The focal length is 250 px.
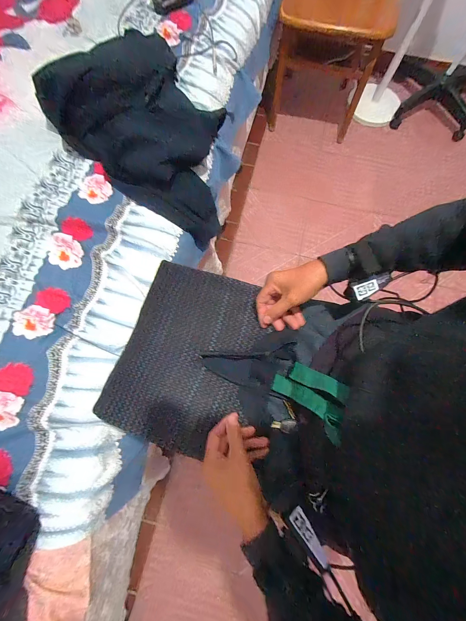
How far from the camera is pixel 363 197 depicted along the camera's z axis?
123.5cm

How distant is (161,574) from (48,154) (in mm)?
1296

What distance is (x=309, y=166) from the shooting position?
1.27 m

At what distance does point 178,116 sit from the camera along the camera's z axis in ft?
2.05

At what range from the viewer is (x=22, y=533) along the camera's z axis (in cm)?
42.3

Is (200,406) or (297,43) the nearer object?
(200,406)

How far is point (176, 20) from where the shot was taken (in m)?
0.72

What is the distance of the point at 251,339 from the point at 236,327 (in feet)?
0.12

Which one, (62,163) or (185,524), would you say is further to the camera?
(185,524)

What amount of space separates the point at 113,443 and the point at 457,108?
2108 mm

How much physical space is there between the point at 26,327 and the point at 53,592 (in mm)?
476

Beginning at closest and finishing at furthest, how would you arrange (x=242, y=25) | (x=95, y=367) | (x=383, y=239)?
(x=383, y=239)
(x=95, y=367)
(x=242, y=25)

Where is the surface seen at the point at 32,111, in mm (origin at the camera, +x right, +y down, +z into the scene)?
(-516, -511, 639)

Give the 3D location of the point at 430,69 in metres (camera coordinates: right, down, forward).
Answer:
(0.971, -1.184, 1.225)

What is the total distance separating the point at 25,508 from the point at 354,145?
1806mm

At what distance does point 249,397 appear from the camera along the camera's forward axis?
44.1 centimetres

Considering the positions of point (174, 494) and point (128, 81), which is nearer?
point (128, 81)

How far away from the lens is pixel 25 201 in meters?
0.58

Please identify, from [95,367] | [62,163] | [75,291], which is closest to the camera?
[95,367]

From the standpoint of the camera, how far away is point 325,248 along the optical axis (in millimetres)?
1156

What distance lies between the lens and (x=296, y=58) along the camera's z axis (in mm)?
1070

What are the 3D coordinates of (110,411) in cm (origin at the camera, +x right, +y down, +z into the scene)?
(-20.7, 17.1, 42.2)

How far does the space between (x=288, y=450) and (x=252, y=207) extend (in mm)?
1080
